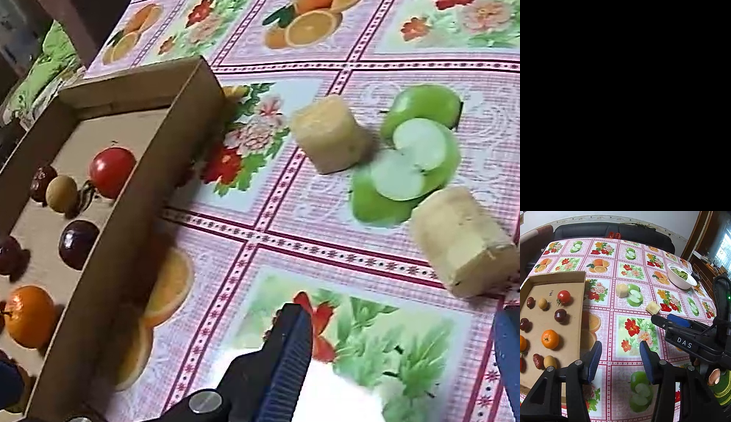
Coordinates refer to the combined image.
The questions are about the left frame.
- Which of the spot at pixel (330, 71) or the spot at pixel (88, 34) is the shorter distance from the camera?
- the spot at pixel (330, 71)
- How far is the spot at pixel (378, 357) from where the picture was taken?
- 15.6cm
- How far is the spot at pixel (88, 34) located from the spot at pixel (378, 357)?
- 138.2cm
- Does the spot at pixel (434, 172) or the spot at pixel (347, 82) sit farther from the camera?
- the spot at pixel (347, 82)
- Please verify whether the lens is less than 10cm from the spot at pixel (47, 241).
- nope
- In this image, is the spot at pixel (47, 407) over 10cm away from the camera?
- yep
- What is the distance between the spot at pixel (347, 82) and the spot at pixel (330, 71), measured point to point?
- 1.8cm
